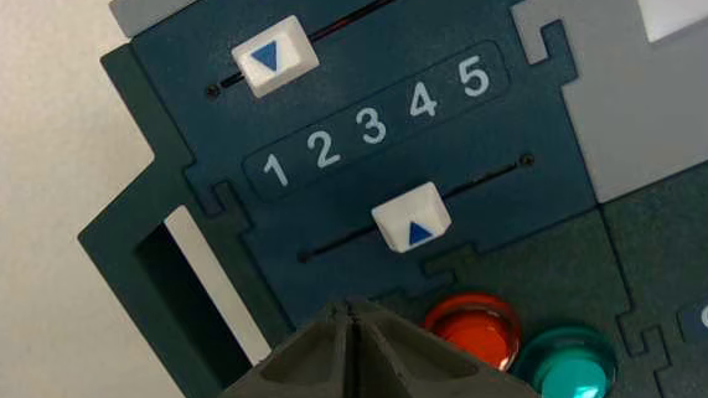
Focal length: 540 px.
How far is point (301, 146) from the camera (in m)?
0.153
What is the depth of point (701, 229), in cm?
15.6
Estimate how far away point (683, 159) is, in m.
0.149
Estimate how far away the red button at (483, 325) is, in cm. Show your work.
True size ≈ 2.8 cm
Opposite edges: (441, 302), (519, 345)
Apparent size = √((519 - 441)² + (345 - 302)²) = 89 px
Depth = focal length × true size / apparent size = 540 × 2.8 / 89 = 17.0 cm
